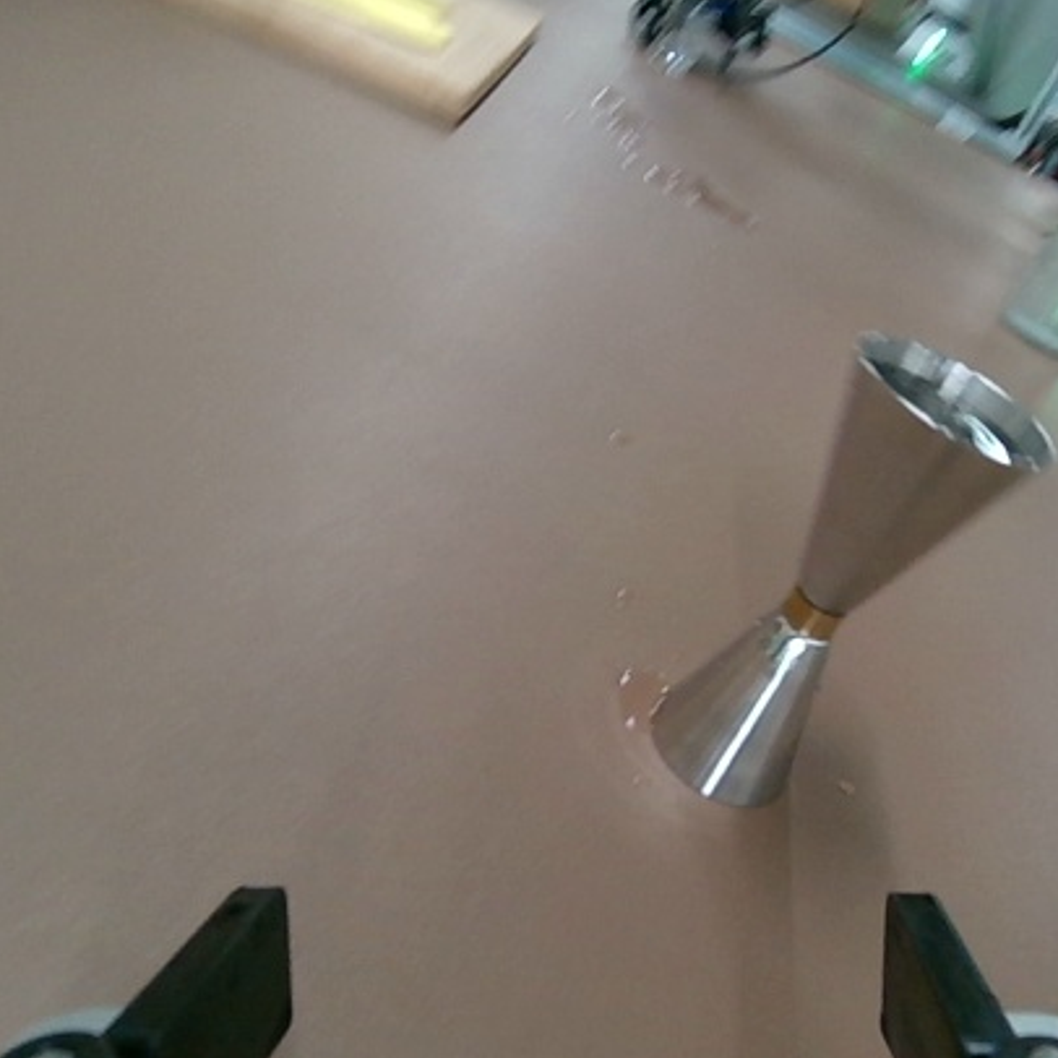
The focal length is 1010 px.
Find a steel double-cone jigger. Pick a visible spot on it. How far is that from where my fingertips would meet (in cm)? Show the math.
Where the fingertips would meet: pixel (591, 908), depth: about 16.4 cm
Steel double-cone jigger: pixel (843, 582), depth: about 23.7 cm
Forward = object depth - fingertip depth = 23.7 - 16.4 = 7.3 cm
Right of the fingertips: about 5.4 cm
Down from the fingertips: about -4.9 cm
Total distance = sqrt(forward^2 + right^2 + down^2) = sqrt(7.3^2 + 5.4^2 + (-4.9)^2) = 10.3 cm
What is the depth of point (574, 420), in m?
0.380
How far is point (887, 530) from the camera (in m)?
0.219
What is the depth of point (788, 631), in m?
0.255
